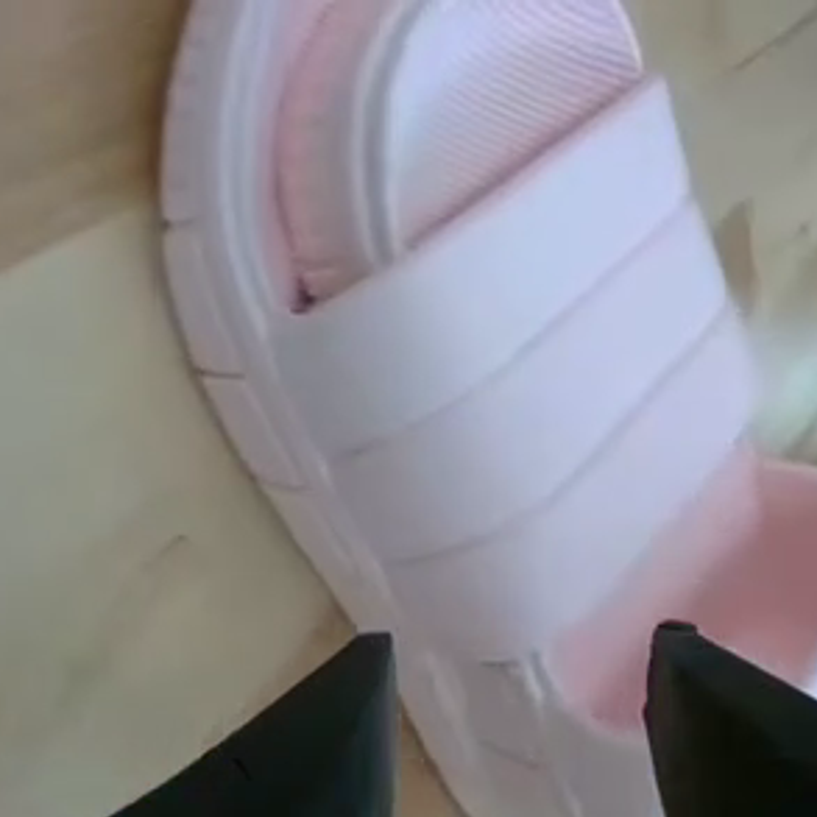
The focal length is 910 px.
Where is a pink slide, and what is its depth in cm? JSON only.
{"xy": [464, 330], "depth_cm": 14.5}
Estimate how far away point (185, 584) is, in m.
0.166
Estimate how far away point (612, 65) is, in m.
0.160
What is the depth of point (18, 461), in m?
0.138
